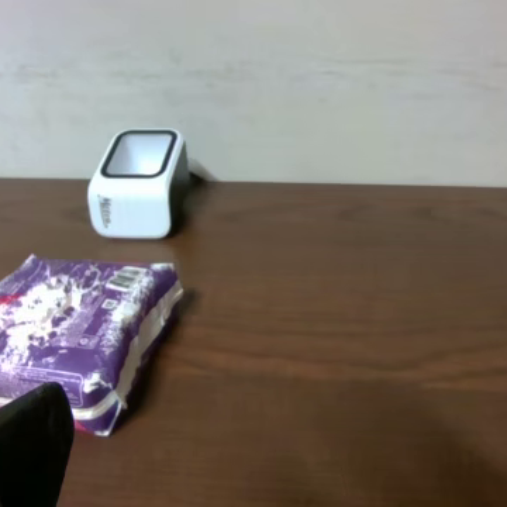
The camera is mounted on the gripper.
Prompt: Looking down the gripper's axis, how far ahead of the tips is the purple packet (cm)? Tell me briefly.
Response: Approx. 16.6 cm.

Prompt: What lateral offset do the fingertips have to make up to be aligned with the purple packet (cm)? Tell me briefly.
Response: About 14.2 cm to the left.

